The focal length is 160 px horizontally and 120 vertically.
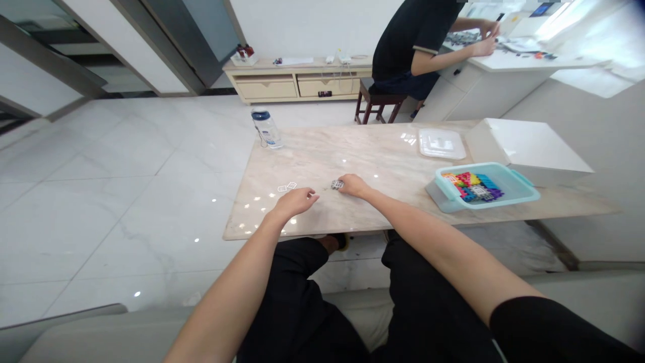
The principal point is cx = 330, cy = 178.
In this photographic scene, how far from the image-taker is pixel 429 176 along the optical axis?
2.084 feet

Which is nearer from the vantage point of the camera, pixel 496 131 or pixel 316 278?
pixel 496 131

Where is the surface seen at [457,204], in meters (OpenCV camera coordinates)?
(0.363, 0.099, 0.455)

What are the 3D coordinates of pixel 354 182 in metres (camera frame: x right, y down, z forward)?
(0.073, 0.015, 0.484)

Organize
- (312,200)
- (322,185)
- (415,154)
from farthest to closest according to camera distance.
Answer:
(415,154)
(322,185)
(312,200)

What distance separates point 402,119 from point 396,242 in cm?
166.1

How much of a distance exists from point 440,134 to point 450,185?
1.626 feet

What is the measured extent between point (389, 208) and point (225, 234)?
1.640ft

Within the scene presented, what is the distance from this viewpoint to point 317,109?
184.8cm

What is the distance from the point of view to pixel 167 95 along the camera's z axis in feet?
5.90

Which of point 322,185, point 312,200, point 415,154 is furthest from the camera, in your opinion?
point 415,154

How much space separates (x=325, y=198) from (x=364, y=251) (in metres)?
0.56

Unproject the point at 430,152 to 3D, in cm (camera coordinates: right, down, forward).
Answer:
(44.1, -15.4, 70.8)

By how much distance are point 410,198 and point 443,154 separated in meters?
0.34

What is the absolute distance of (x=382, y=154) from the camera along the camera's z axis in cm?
71.9

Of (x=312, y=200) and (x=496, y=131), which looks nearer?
(x=312, y=200)

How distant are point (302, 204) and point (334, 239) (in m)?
0.39

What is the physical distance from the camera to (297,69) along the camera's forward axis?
4.767 feet

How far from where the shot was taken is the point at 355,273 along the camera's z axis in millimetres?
805

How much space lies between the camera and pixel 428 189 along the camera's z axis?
0.59 m

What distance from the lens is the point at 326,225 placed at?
1.680 ft

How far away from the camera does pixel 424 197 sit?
580 mm

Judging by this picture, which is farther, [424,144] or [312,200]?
[424,144]
